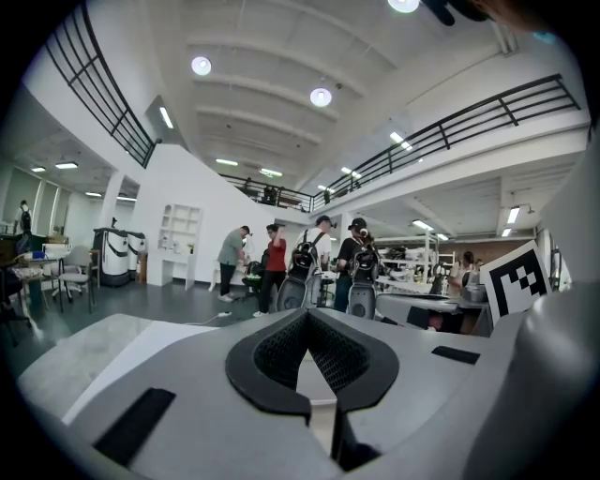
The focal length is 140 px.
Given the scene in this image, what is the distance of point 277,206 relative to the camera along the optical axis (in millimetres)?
5004

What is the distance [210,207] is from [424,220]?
5.650m

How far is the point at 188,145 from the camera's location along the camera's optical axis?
151.99 inches

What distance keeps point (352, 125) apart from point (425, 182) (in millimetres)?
3234

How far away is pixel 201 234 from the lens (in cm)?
283.3

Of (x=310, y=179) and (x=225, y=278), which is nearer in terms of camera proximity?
(x=225, y=278)

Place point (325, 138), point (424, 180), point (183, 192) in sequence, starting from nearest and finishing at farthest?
1. point (424, 180)
2. point (183, 192)
3. point (325, 138)

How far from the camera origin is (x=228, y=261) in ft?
7.935

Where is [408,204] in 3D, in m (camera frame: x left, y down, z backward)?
(-2.193, -0.757, -2.583)

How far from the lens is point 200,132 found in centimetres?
421.6

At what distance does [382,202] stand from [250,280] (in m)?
3.096

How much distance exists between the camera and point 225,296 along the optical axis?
7.780 ft

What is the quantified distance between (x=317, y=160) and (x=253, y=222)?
3.893 meters

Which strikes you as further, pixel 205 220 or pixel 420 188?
pixel 205 220

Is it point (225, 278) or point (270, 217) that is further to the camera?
point (270, 217)

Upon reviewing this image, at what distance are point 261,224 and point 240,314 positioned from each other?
2190 mm

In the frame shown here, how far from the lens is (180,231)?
2.600 m

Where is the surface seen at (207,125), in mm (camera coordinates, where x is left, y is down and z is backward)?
(3812, -4536, -4004)

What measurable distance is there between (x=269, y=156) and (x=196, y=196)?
452.0 centimetres

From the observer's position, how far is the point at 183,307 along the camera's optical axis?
1.681 meters

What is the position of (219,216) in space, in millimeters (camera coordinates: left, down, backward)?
(1998, -574, -3028)

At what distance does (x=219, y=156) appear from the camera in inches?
229.15

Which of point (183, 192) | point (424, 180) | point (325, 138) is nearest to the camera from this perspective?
point (424, 180)
